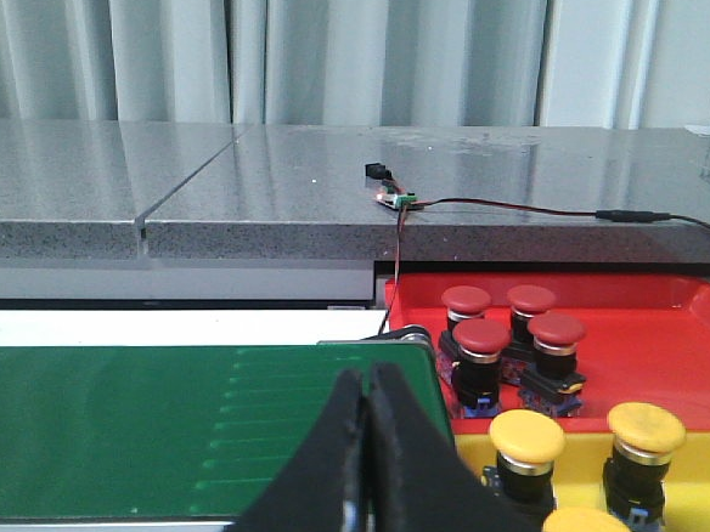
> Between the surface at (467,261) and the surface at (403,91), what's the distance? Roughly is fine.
Roughly 70 centimeters
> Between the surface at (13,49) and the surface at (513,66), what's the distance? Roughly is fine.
Roughly 96 centimeters
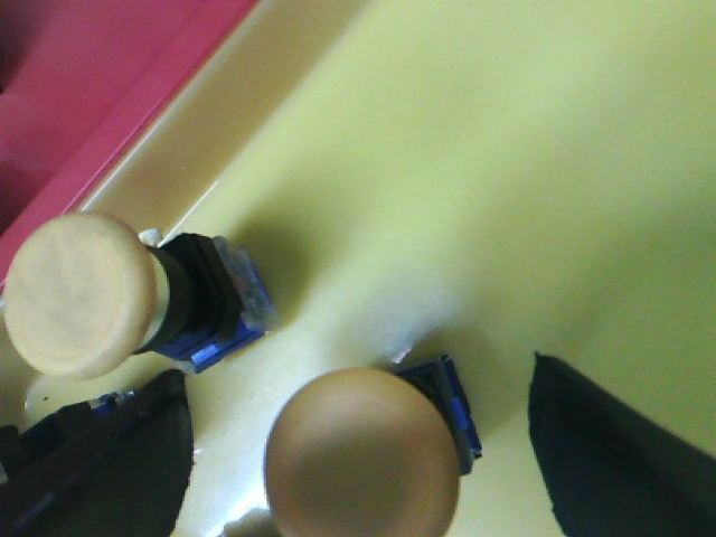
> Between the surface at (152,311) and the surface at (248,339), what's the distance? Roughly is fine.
Roughly 6 centimeters
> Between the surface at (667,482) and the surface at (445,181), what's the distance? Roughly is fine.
Roughly 13 centimeters
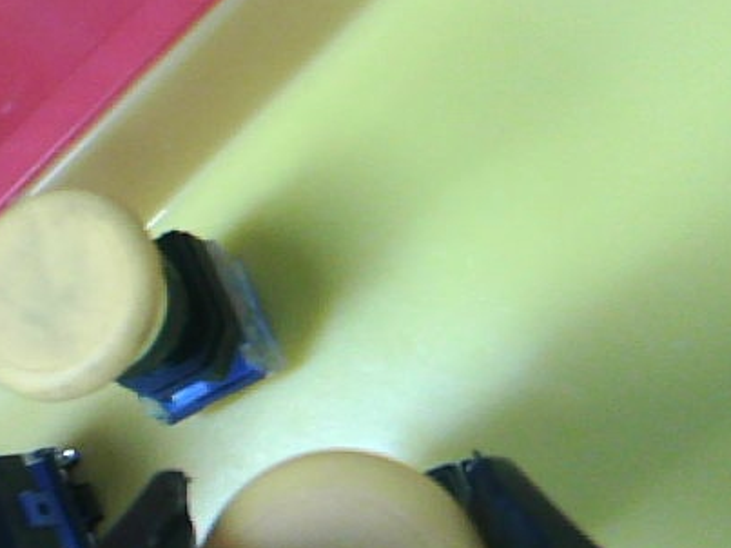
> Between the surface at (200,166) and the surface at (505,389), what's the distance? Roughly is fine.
Roughly 10 centimeters
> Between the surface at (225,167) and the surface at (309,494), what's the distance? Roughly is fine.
Roughly 15 centimeters
